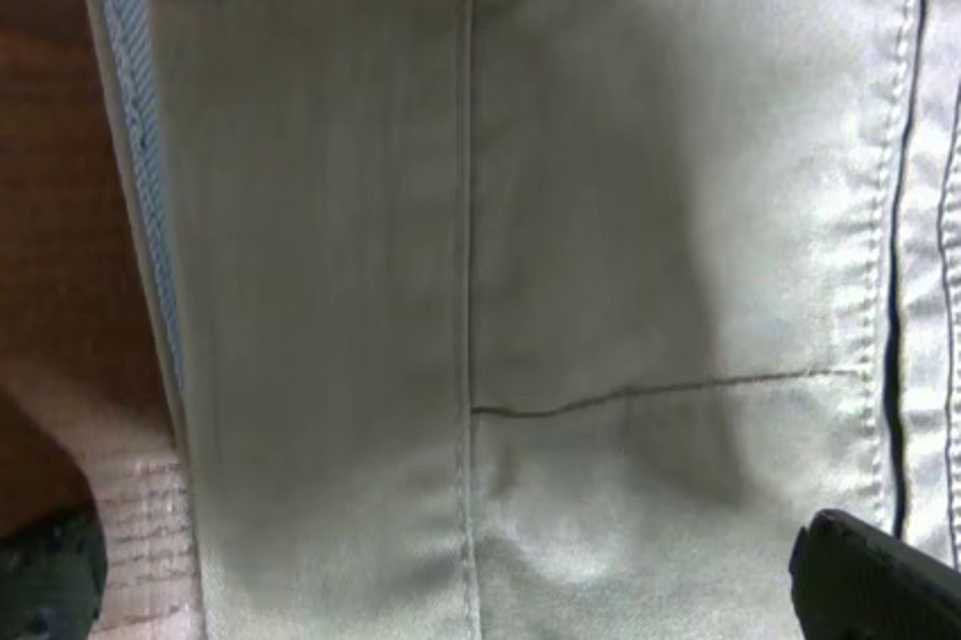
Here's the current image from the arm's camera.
In the gripper's frame, the cloth near (665, 170) sits relative to its pointing line, up or down, at 1.5in up.
The TCP must translate sideways to align with the cloth near (665, 170), by 1.3in to the right.
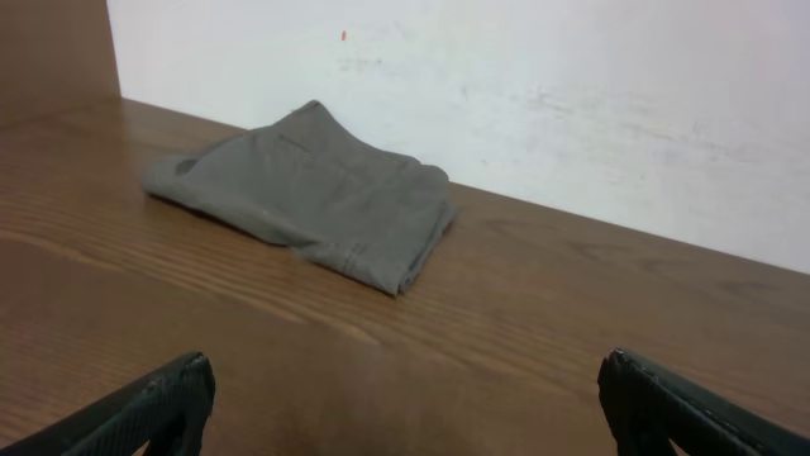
The TCP must translate sideways to align with the cloth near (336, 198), by 3.0in to the left.
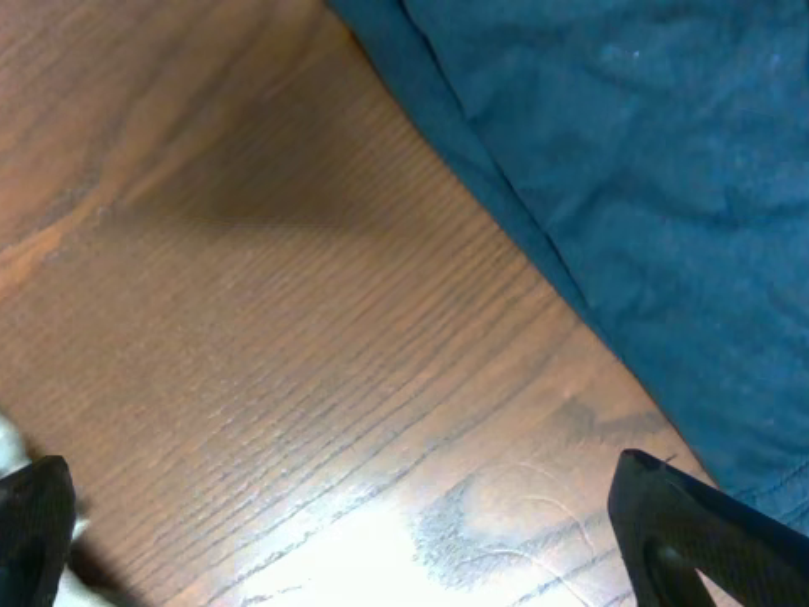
The TCP must translate sideways to align with the navy garment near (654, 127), by 5.2in to the right.
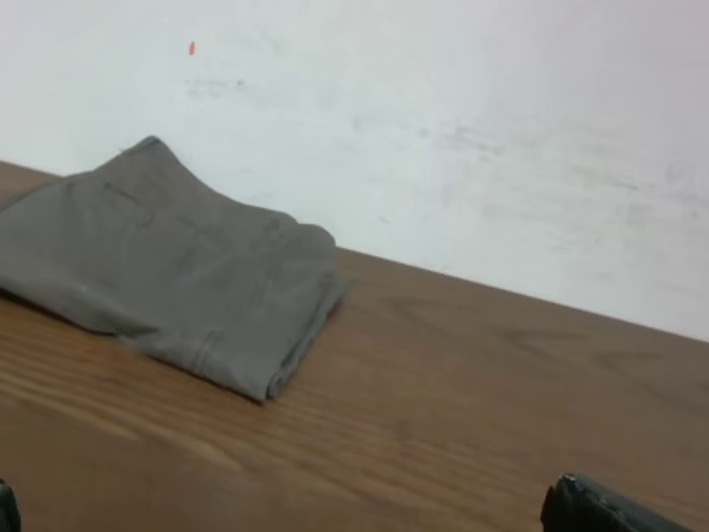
The TCP must translate sideways to align with the cloth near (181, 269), by 3.1in to the left.
